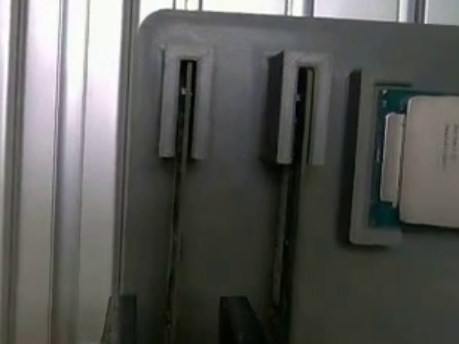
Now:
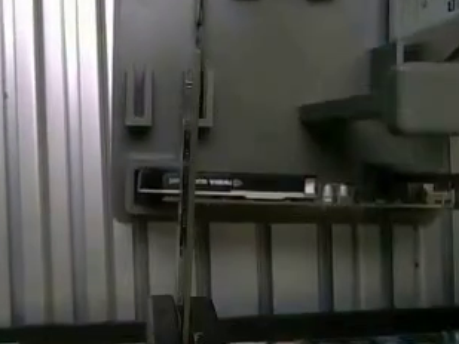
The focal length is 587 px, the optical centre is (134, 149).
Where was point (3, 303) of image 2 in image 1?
out of view
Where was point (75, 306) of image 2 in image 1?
out of view
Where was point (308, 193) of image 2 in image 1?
out of view
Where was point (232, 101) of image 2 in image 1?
out of view
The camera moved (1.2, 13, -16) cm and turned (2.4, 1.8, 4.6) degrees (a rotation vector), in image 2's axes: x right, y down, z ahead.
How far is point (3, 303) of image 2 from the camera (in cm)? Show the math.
Same point in image 1: out of view, so can't triangulate
Depth by eye: about 37.0 cm
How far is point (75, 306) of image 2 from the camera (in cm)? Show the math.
Same point in image 1: out of view, so can't triangulate
Depth by eye: about 37.1 cm
